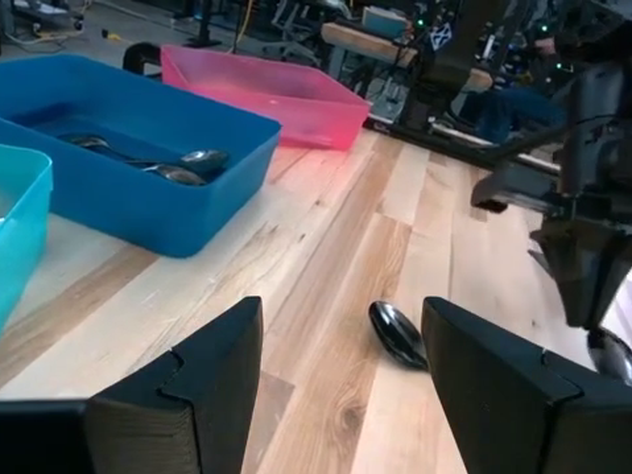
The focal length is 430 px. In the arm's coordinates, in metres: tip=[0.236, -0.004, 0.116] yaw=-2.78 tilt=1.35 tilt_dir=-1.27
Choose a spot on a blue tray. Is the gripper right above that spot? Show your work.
Blue tray: pixel (13, 103)
Spot straight below the gripper: below the picture
Offset right in the picture ~ -0.266 m
Offset up in the picture ~ 0.326 m
Picture right, in the arm's axes = (cos(yaw), sin(yaw)) = (cos(-2.78), sin(-2.78)) = (-0.935, -0.354)
Picture up, in the arm's axes = (-sin(yaw), cos(yaw)) = (0.354, -0.935)
Move = offset right * picture right + offset up * picture up = -0.266 * (-0.935, -0.354) + 0.326 * (0.354, -0.935) = (0.364, -0.211) m
Target = tip + move = (0.236, -0.004) + (0.364, -0.211) = (0.600, -0.215) m
Length of the move = sqrt(0.364**2 + (-0.211)**2) = 0.421 m
Lined up (within 0.02 m)? 0.421 >= 0.02, so no
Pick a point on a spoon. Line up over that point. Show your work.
Spoon: pixel (397, 332)
Spot straight below the gripper: below the picture
Offset right in the picture ~ 0.084 m
Offset up in the picture ~ 0.126 m
Picture right, in the arm's axes = (cos(yaw), sin(yaw)) = (cos(-2.78), sin(-2.78)) = (-0.935, -0.354)
Picture up, in the arm's axes = (-sin(yaw), cos(yaw)) = (0.354, -0.935)
Move = offset right * picture right + offset up * picture up = 0.084 * (-0.935, -0.354) + 0.126 * (0.354, -0.935) = (-0.034, -0.148) m
Target = tip + move = (0.236, -0.004) + (-0.034, -0.148) = (0.202, -0.152) m
Length of the move = sqrt((-0.034)**2 + (-0.148)**2) = 0.152 m
Lined up before the move (within 0.02 m)? 0.152 >= 0.02, so no
